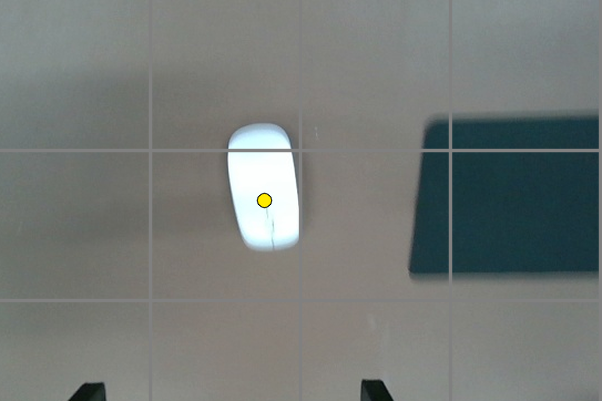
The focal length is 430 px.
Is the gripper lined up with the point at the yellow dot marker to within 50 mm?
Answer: no
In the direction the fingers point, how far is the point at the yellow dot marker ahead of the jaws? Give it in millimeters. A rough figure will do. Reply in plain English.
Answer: Something like 242 mm.
